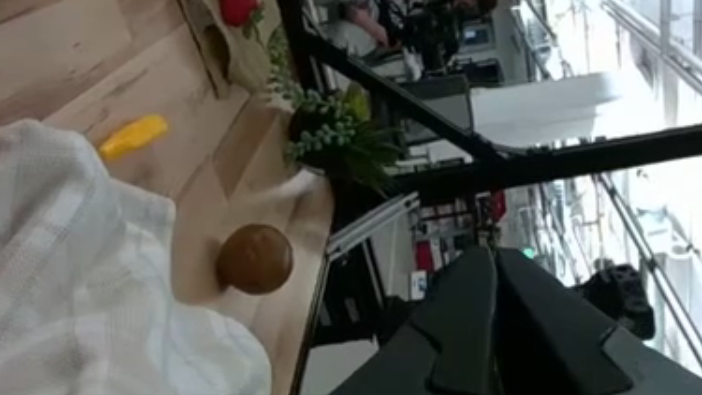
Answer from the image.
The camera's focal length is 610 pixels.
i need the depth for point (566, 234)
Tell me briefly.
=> 427.4 cm from the camera.
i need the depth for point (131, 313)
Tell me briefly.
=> 25.0 cm from the camera.
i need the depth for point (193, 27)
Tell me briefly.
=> 47.9 cm from the camera.
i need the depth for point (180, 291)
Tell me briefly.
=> 40.7 cm from the camera.
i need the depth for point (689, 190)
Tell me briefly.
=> 388.2 cm from the camera.
